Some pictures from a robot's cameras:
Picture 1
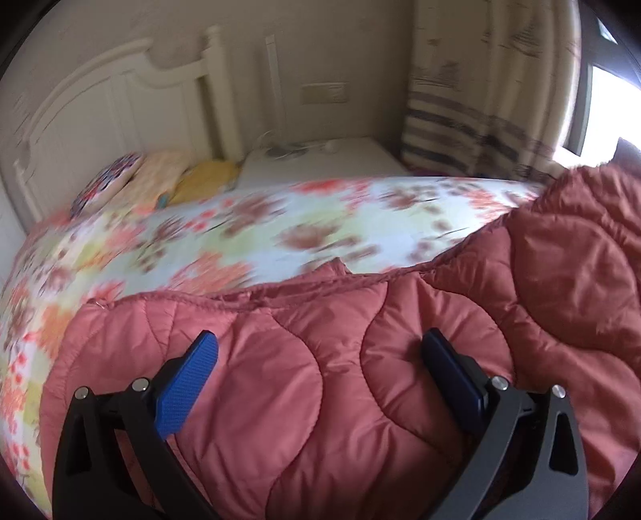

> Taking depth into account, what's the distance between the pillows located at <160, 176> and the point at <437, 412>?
35.5 inches
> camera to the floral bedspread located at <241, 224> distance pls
10.7 inches
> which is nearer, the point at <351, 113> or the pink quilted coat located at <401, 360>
The pink quilted coat located at <401, 360>
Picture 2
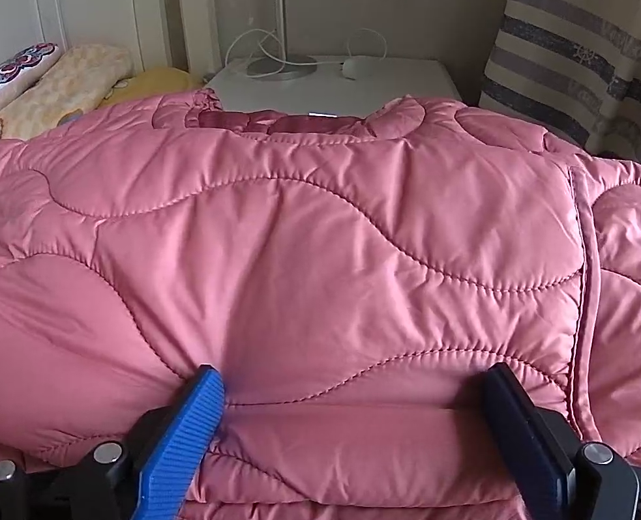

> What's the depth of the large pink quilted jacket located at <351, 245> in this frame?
4.6 inches
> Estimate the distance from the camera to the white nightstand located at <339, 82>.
28.2 inches
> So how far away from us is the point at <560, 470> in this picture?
2.4 inches
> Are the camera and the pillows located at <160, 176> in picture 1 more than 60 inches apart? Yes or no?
No
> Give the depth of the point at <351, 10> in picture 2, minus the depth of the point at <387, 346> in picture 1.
26.2 inches
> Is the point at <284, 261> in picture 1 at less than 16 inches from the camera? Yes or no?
Yes
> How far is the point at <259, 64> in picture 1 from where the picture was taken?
26.0 inches
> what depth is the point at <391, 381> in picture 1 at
3.6 inches
